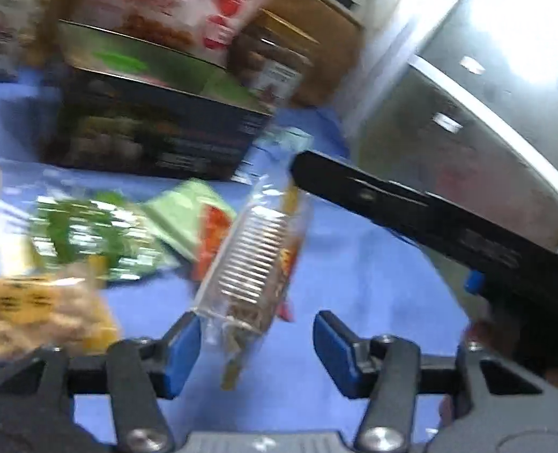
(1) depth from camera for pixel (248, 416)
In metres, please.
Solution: Depth: 0.214 metres.
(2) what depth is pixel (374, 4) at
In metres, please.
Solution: Looks like 0.661 metres.
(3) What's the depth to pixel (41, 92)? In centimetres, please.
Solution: 29.2 centimetres.
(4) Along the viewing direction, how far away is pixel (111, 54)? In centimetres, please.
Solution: Pixel (111, 54) sits about 35.2 centimetres away.
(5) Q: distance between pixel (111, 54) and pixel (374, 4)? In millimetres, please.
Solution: Roughly 531 millimetres.
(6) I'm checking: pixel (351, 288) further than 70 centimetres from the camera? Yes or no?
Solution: no
